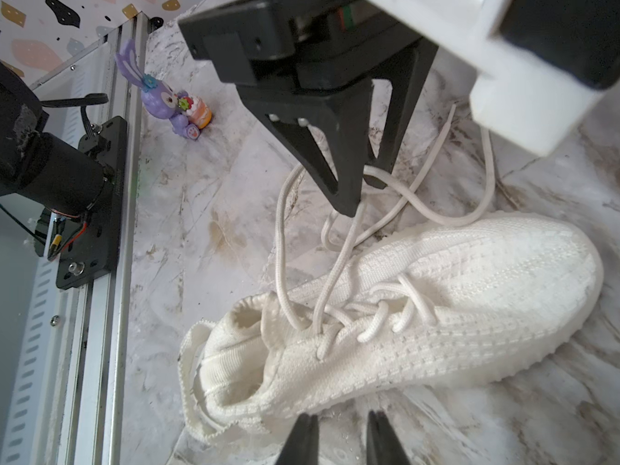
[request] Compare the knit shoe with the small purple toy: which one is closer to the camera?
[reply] knit shoe
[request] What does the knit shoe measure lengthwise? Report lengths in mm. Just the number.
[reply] 223
